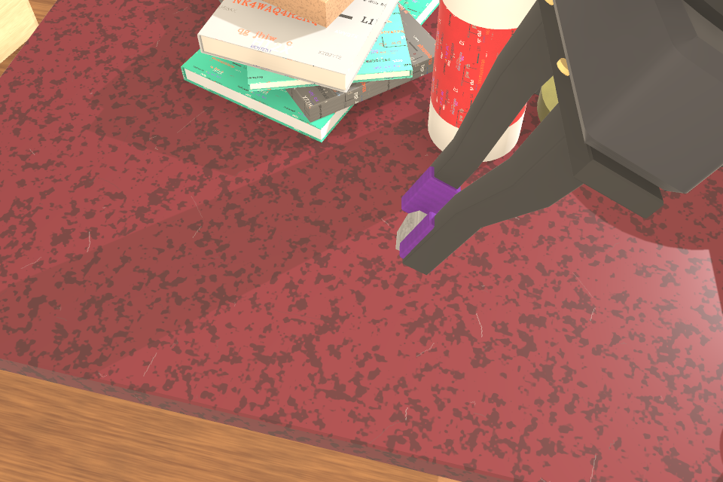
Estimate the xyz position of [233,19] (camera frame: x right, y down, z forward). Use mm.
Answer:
(-120, -209, 741)

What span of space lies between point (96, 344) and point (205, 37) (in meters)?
0.30

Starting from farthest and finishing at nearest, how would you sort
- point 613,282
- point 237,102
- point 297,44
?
point 237,102, point 297,44, point 613,282

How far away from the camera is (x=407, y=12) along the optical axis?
0.80 m

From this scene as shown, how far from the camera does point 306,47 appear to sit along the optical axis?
0.72m

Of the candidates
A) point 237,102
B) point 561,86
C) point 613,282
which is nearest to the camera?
point 561,86

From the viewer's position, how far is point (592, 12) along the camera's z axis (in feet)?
0.59

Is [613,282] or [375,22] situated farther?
[375,22]

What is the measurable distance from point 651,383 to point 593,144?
489 millimetres

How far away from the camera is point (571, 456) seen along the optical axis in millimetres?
570

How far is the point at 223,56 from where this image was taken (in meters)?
0.74

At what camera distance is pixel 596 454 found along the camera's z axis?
0.57m

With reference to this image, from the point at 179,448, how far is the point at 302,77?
0.76m

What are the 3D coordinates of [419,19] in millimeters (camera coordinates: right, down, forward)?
(61, -235, 835)

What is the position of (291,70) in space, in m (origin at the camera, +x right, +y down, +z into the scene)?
(-0.065, -0.157, 0.723)

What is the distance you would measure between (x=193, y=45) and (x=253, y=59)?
128 mm

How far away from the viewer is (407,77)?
29.20 inches

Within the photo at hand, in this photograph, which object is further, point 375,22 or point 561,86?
point 375,22

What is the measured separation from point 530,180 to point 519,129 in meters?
0.55

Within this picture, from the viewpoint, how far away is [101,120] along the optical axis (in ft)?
2.51

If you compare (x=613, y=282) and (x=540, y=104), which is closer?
(x=613, y=282)

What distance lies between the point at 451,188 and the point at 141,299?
0.46 metres

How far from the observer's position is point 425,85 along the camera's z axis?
792 mm
